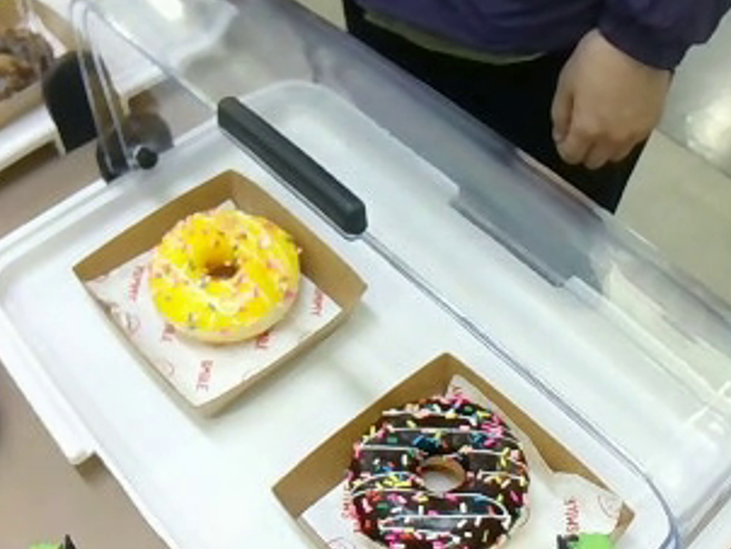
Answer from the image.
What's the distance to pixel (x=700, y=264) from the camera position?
About 65.7 inches.
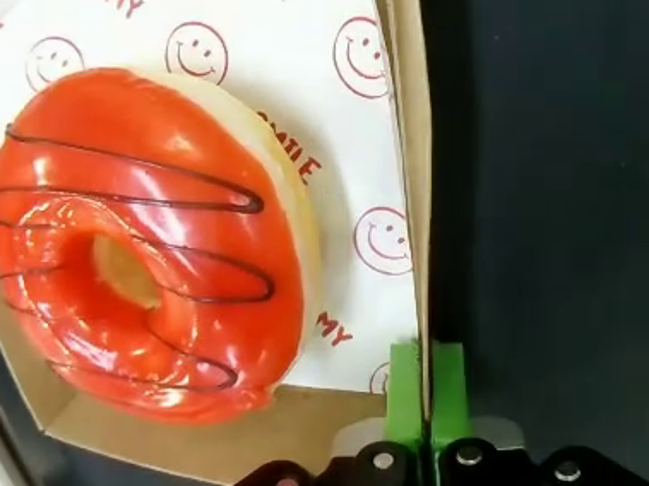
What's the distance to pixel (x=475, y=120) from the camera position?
About 5.2 inches.
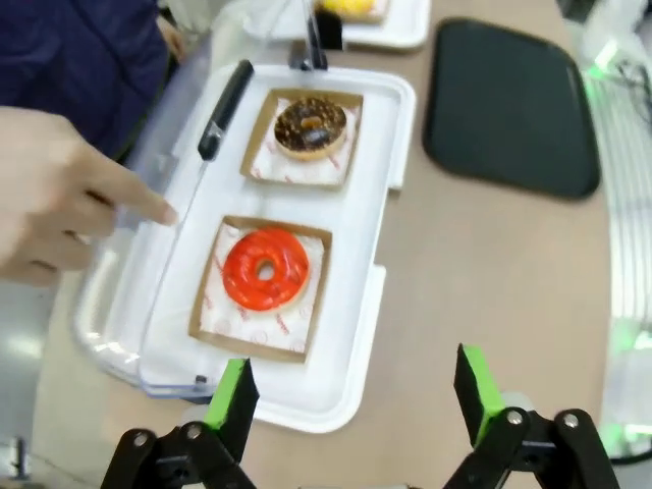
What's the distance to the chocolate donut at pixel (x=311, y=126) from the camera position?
About 17.4 inches.
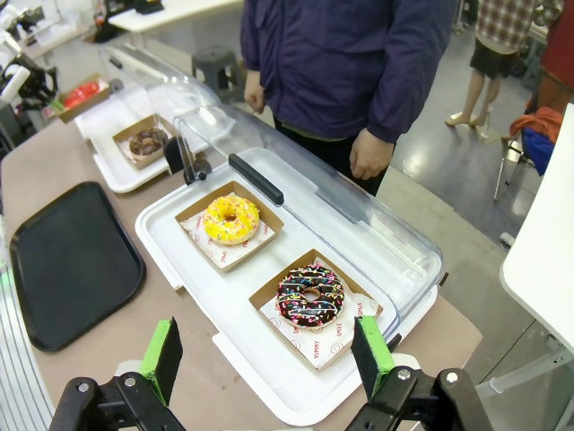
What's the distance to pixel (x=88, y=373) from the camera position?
About 15.5 inches.
